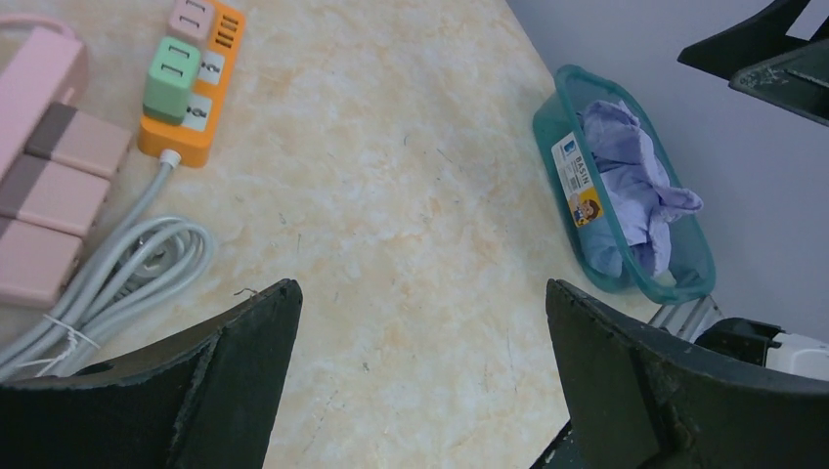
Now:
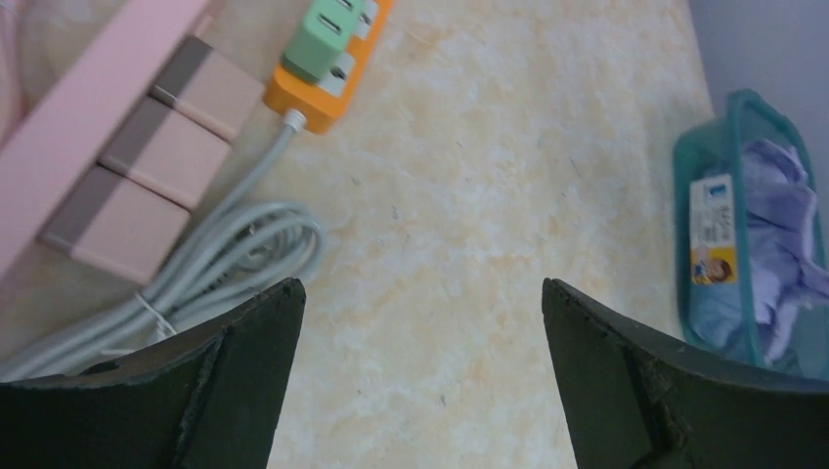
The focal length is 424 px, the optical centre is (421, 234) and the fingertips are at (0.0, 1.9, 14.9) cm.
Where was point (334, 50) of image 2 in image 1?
[182, 90]
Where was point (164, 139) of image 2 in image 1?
[46, 184]
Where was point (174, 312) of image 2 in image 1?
[84, 324]
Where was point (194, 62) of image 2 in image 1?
[62, 122]
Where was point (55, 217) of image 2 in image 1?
out of view
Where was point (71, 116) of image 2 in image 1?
out of view
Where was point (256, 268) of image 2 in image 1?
[155, 276]
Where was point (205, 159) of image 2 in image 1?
[88, 194]
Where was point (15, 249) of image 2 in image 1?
out of view
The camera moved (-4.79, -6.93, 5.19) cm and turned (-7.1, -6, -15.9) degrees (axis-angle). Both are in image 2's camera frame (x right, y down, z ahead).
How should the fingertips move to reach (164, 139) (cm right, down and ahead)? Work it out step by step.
Same point in image 1: (46, 184)
Lens distortion: small
With the camera's turn undone = (46, 184) rotated by (7.1, 6, 15.9) degrees = (140, 45)
Parallax in y = 45 - 139 = -94 px
Pixels from centre = 45 - 234 = -189 px
Depth = (focal length × move down - pixels from centre × move ahead) / parallax = (424 × (-6.93) - (-189) × 5.19) / (-94) = (-2938.32 - (-980.91)) / (-94) = -1957.41 / (-94) = 20.8 cm
Right of the camera ≈ -12.7 cm
Down from the camera ≈ -4.8 cm
Offset = (right, down, depth) - fingertips = (-12.7, -4.8, 20.8) - (0.0, 1.9, 14.9) = (-12.7, -6.7, 5.9) cm
Would the fingertips close on that exact spot? no
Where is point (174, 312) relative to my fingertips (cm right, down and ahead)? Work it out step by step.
Same point in image 1: (84, 324)
Lens distortion: small
With the camera's turn undone = (84, 324) rotated by (7.1, 6, 15.9) degrees = (149, 184)
Parallax in y = 184 - 312 = -128 px
Pixels from centre = 184 - 234 = -50 px
Depth = (focal length × move down - pixels from centre × move ahead) / parallax = (424 × (-6.93) - (-50) × 5.19) / (-128) = (-2938.32 - (-259.5)) / (-128) = -2678.82 / (-128) = 20.9 cm
Right of the camera = (x - centre x) × depth / focal length = (174 - 421) × 20.9 / 424 = -12.2 cm
Down from the camera = (y - centre y) × depth / focal length = (312 - 234) × 20.9 / 424 = 3.8 cm
Offset = (right, down, depth) - fingertips = (-12.2, 3.8, 20.9) - (0.0, 1.9, 14.9) = (-12.2, 1.9, 6.0) cm
Would the fingertips close on that exact spot? no
